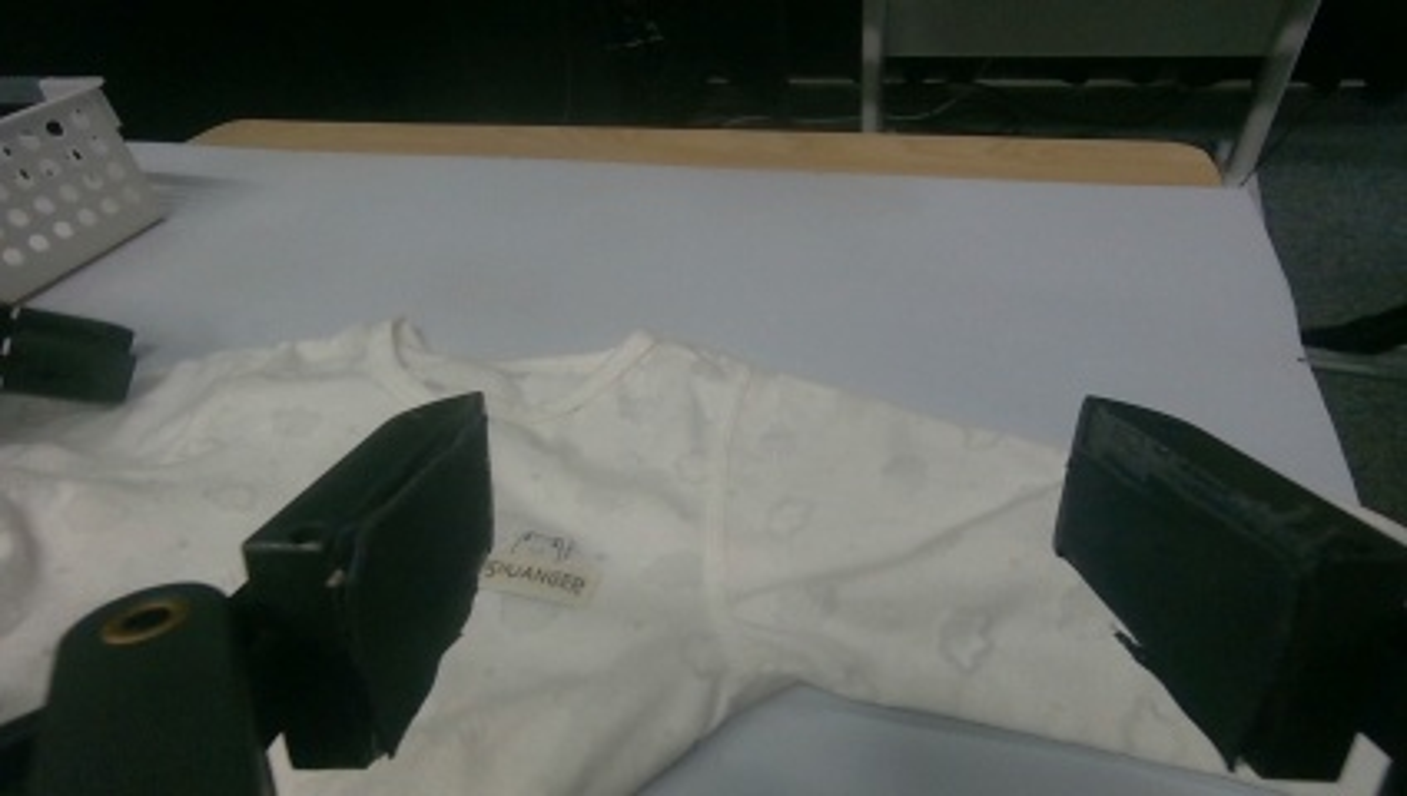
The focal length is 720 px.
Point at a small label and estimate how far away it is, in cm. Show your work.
Location: (535, 572)
Edge pixels: (536, 599), (547, 537)
Apparent size = sqrt((547 - 536)^2 + (599 - 537)^2) = 63 px
True size ≈ 2.0 cm
Depth = focal length * true size / apparent size = 720 * 2.0 / 63 = 22.9 cm
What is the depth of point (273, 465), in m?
0.269
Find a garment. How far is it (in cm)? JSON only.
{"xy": [804, 532], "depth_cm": 21.4}
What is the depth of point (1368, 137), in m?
1.507
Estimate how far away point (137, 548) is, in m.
0.246
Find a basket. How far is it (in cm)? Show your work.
Location: (74, 190)
Edge pixels: (81, 81), (81, 263)
Apparent size = 263 - 81 = 182 px
True size ≈ 10.4 cm
Depth = focal length * true size / apparent size = 720 * 10.4 / 182 = 41.1 cm
